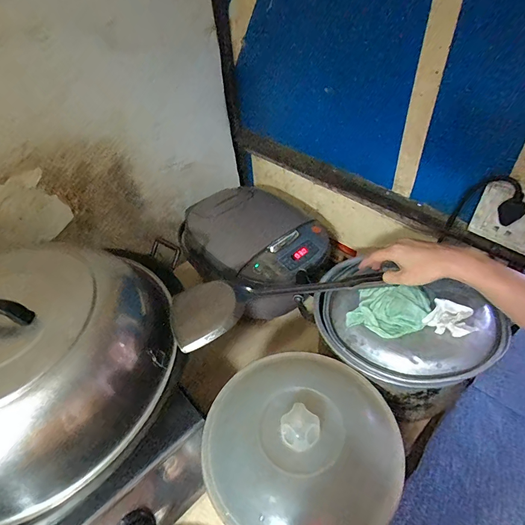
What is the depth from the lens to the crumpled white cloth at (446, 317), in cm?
49.9
